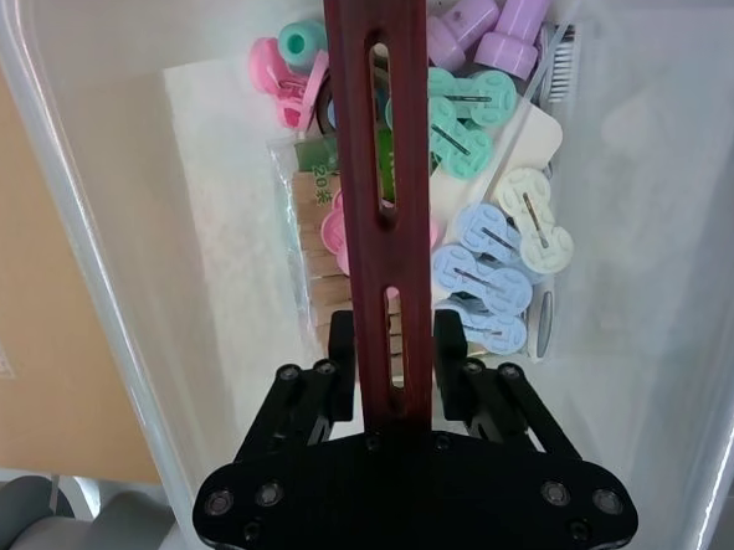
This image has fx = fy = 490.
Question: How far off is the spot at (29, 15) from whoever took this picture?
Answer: 11.9 centimeters

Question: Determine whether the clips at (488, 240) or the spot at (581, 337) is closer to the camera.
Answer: The clips at (488, 240)

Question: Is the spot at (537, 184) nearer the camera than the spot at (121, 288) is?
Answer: No

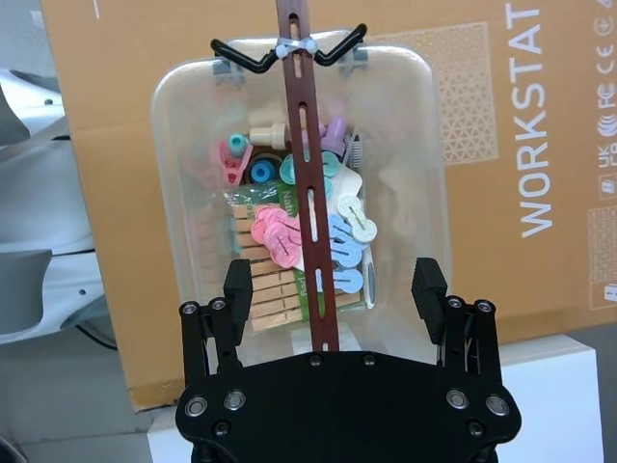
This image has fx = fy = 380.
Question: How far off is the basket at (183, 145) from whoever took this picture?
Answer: 27.0 centimeters

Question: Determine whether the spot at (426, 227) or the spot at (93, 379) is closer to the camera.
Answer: The spot at (426, 227)

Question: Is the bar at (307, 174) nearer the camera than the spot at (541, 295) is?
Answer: Yes

